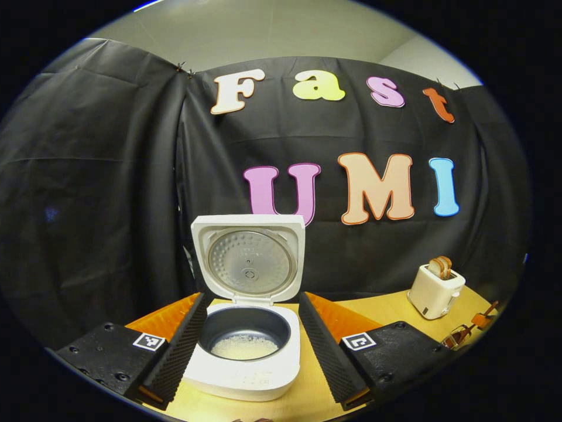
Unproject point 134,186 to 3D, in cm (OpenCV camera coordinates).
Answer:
(-48.7, -10.1, 48.2)

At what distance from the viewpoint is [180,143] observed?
0.64m

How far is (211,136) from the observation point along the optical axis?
69.9 cm

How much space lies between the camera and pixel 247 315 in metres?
0.38

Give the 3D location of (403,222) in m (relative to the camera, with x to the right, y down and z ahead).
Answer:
(0.499, 0.048, 0.636)

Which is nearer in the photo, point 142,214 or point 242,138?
point 142,214

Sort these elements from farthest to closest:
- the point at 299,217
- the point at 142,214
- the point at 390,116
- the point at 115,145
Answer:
the point at 390,116
the point at 142,214
the point at 115,145
the point at 299,217

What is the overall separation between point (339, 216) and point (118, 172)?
30.83 inches

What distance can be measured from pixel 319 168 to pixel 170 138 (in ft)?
1.96

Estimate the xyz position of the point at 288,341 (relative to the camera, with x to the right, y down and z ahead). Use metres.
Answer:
(0.026, 0.270, 0.265)

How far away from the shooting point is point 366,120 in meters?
0.60

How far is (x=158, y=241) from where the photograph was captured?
0.57 meters

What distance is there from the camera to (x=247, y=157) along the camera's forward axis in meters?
0.71

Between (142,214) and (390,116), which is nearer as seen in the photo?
(142,214)

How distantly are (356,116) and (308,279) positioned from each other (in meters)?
0.77

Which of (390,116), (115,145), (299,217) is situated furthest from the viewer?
(390,116)

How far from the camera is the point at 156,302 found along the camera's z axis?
0.54m

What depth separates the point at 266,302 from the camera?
1.286 ft

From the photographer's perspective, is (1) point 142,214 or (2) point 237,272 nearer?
(2) point 237,272

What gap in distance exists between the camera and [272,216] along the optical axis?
34.6 centimetres

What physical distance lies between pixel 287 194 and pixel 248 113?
0.42 m

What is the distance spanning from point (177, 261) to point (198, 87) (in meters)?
0.95

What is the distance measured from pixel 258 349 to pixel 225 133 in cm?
85.3
